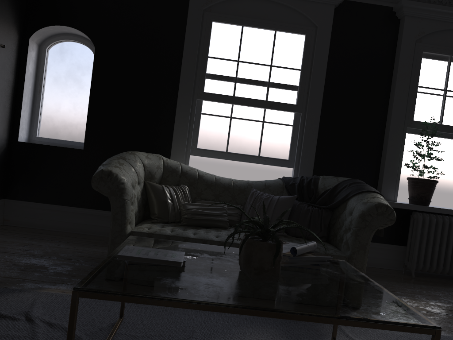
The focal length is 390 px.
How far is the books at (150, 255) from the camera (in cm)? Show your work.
Endpoints: (118, 252), (184, 259)
Physical size ≈ 32.7 cm
Size in the image = √((184 − 118)² + (259 − 252)²) = 66 px
Depth = focal length × physical size ÷ size in the image = 390 × 32.7 ÷ 66 = 193.2 cm
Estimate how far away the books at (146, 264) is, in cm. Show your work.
Endpoints: (129, 265), (185, 262)
Physical size ≈ 28.8 cm
Size in the image = √((185 − 129)² + (265 − 262)²) = 56 px
Depth = focal length × physical size ÷ size in the image = 390 × 28.8 ÷ 56 = 200.6 cm
